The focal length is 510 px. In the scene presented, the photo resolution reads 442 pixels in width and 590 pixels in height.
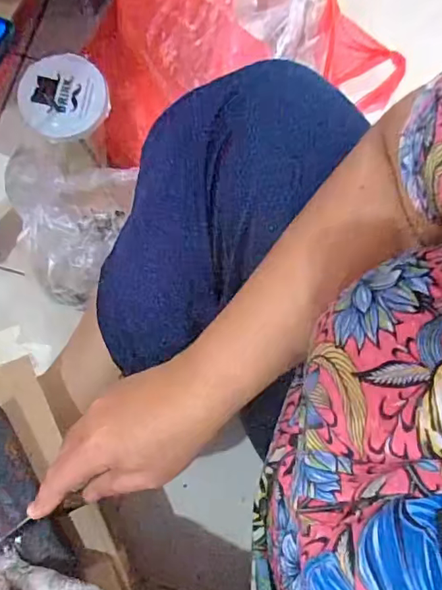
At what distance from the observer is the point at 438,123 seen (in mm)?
307

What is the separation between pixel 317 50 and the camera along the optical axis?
575 mm

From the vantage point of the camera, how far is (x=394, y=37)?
0.876 meters

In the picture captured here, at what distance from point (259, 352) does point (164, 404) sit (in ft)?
0.230

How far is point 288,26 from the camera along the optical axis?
2.089ft

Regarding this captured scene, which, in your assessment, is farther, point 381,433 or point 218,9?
point 218,9

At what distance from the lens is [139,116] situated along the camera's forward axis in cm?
59.3

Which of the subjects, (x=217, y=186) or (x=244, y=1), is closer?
(x=217, y=186)

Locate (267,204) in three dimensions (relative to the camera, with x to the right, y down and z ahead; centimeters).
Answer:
(3.6, -7.2, 46.5)

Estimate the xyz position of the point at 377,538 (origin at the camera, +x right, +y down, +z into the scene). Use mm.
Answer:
(69, 108, 221)

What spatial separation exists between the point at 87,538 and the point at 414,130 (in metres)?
0.357

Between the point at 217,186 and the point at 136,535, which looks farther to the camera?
the point at 136,535

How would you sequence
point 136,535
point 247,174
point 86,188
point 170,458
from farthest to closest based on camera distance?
point 86,188 > point 136,535 > point 247,174 > point 170,458

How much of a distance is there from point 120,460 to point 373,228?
214mm

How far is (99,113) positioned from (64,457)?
35.6 centimetres

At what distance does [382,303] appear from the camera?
0.279 metres

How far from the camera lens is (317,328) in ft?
1.023

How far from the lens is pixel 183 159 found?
1.497 feet

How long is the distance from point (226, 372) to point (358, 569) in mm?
143

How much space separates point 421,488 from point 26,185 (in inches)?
19.01

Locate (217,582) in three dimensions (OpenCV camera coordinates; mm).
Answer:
(-4, 310, 514)

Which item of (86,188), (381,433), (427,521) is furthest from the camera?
(86,188)

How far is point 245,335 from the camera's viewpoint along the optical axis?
340 millimetres
